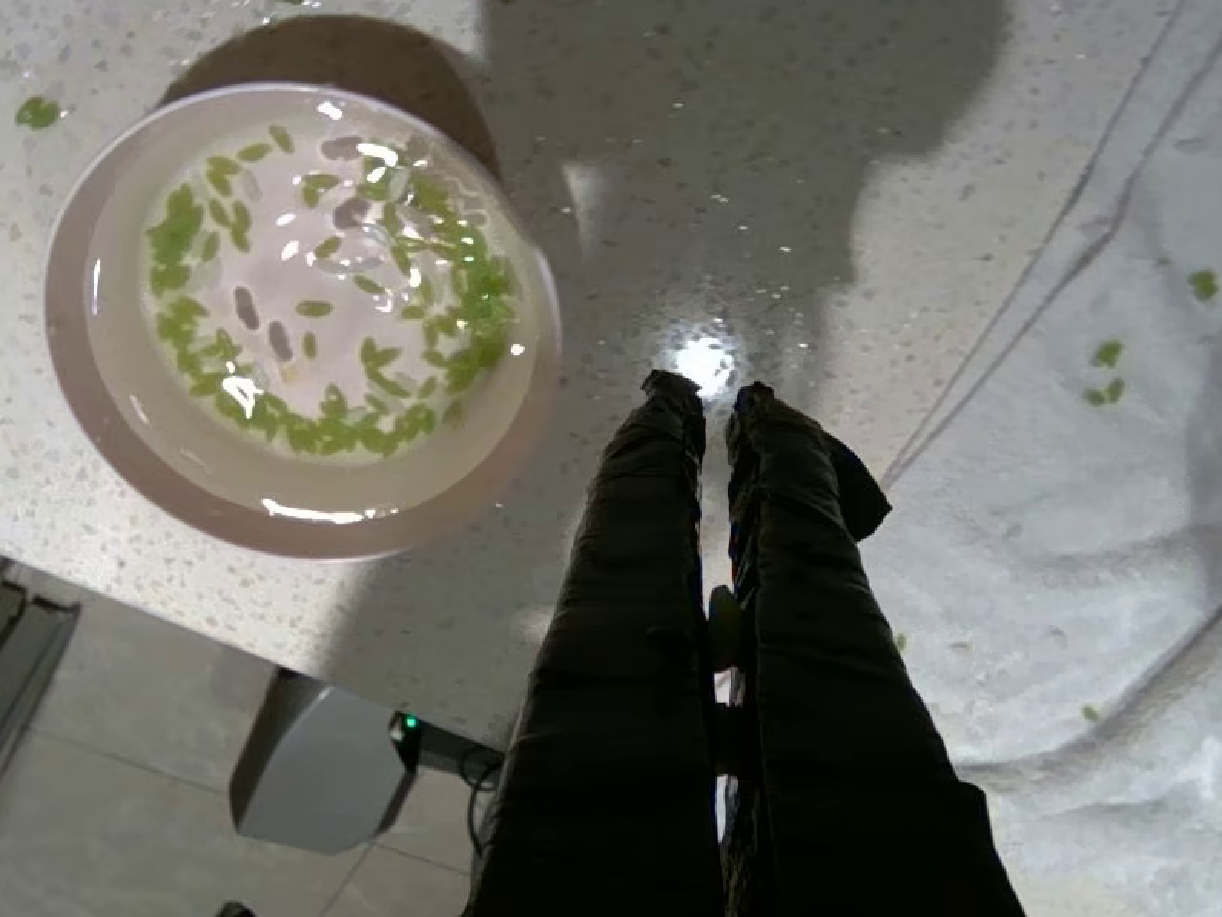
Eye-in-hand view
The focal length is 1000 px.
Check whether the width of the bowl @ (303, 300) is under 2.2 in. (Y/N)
N

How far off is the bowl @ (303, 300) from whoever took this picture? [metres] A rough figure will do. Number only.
0.28

